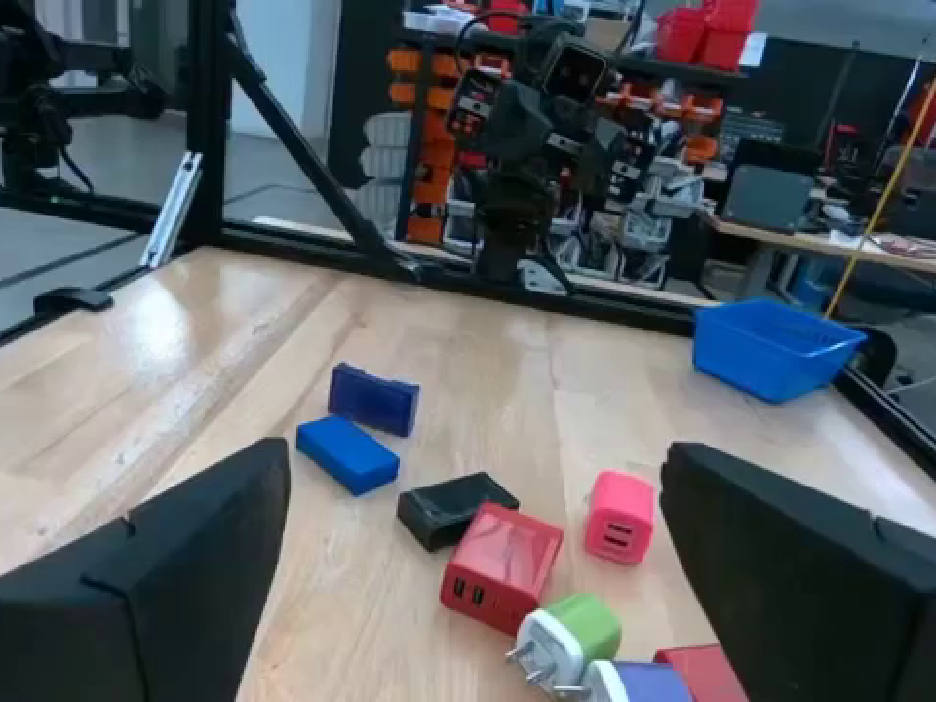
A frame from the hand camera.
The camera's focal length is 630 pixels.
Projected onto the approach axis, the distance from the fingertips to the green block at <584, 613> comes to 11.7cm.
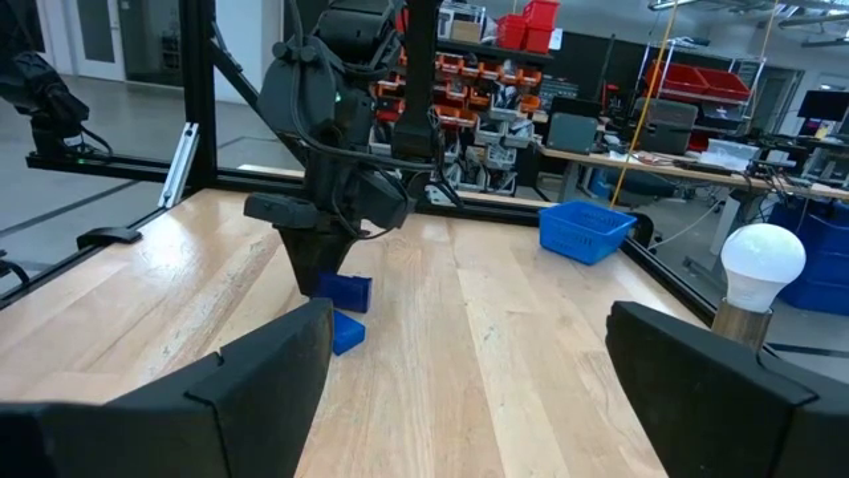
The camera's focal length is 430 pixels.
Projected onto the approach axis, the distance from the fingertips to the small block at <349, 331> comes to 23.6cm.
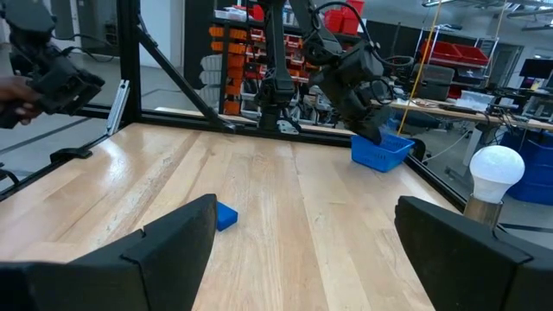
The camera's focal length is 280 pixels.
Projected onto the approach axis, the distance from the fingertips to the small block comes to 23.6cm.
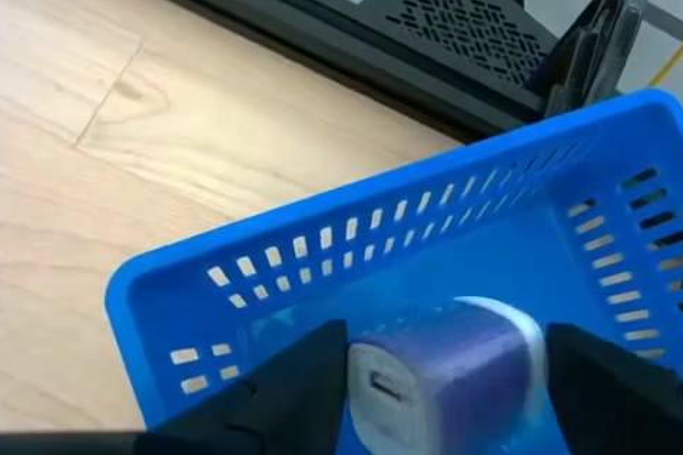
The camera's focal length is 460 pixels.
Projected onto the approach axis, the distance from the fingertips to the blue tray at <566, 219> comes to 6.8cm.
